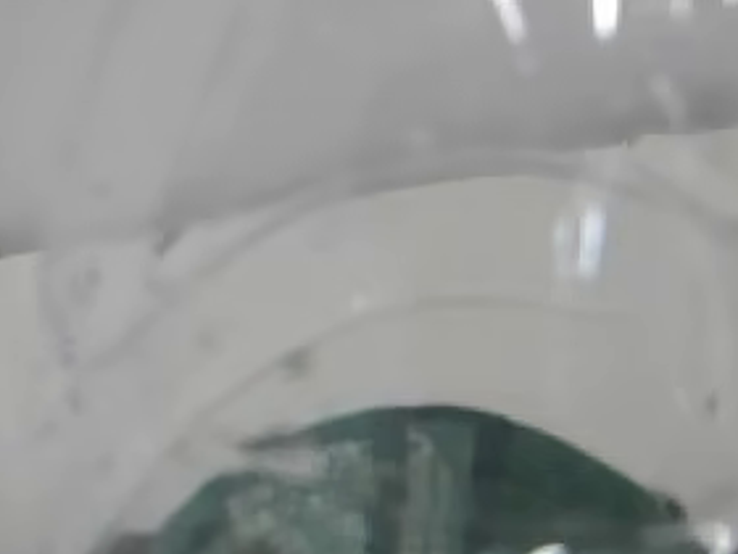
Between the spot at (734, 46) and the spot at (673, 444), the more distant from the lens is the spot at (734, 46).
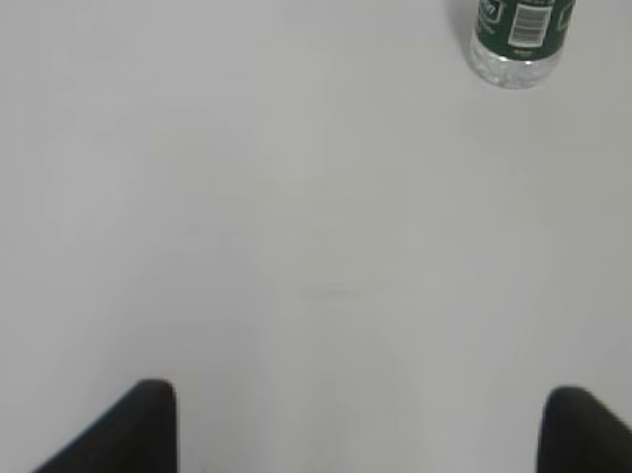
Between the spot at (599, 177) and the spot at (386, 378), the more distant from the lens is the spot at (599, 177).
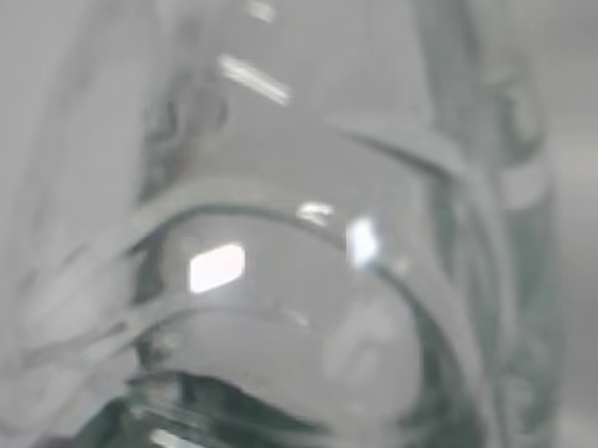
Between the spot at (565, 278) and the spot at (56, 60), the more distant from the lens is the spot at (56, 60).
